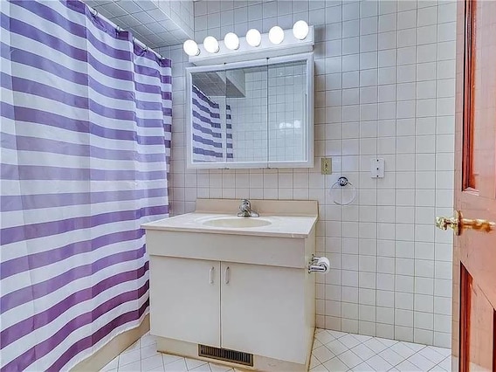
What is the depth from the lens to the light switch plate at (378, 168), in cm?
159.5
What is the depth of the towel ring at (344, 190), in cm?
164.4
